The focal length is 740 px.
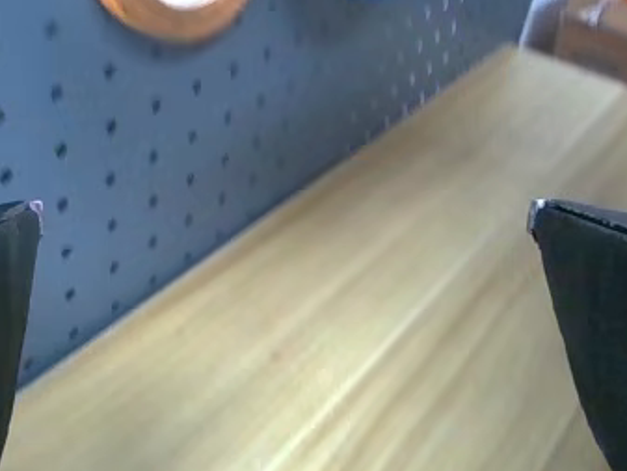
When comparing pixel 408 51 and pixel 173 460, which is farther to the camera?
pixel 408 51

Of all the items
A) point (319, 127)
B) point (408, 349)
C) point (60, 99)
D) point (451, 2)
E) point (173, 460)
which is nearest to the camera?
point (60, 99)

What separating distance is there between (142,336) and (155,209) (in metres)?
0.058

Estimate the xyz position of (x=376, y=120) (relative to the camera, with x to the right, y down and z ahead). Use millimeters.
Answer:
(40, -75, 479)

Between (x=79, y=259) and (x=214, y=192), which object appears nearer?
(x=79, y=259)

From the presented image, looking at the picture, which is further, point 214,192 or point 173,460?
point 214,192

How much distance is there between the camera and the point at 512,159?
0.494 meters

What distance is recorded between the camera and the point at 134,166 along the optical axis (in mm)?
302

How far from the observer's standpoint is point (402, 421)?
0.324 m

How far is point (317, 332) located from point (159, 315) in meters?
0.075

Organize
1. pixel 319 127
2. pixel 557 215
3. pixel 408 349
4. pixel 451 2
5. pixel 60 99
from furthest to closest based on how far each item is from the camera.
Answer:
pixel 451 2 > pixel 319 127 > pixel 408 349 > pixel 60 99 > pixel 557 215

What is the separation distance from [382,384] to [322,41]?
172 millimetres

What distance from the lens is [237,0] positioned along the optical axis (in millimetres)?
284

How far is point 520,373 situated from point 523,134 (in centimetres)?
21.7

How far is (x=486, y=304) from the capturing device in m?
0.386

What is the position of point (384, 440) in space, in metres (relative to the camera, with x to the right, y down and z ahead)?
(0.028, 0.084, 0.315)

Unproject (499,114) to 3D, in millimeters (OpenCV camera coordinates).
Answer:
(132, -87, 539)

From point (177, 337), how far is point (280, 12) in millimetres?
157

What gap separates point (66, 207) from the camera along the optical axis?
28.0 centimetres

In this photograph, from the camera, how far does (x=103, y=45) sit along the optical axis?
25.3cm

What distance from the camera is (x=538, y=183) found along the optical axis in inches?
18.77

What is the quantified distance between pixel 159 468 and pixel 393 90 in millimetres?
288

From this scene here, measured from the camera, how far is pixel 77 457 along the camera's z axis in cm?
28.5
